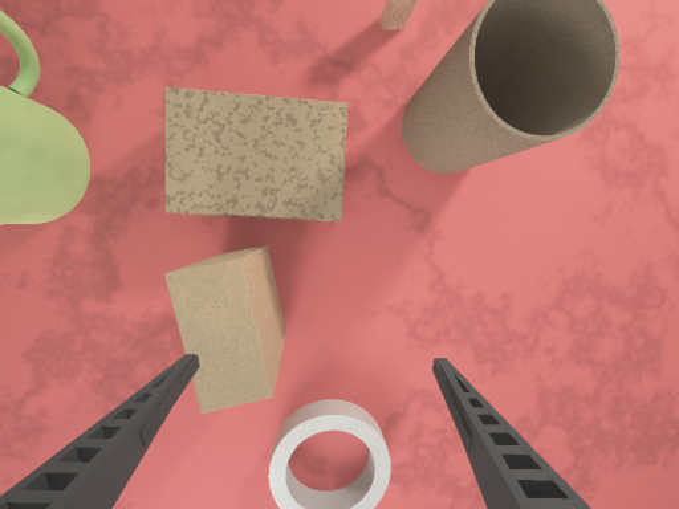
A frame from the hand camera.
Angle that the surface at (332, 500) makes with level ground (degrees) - 90 degrees
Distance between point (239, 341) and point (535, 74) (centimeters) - 25cm
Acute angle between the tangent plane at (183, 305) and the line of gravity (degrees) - 90 degrees
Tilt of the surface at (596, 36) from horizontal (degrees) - 90 degrees
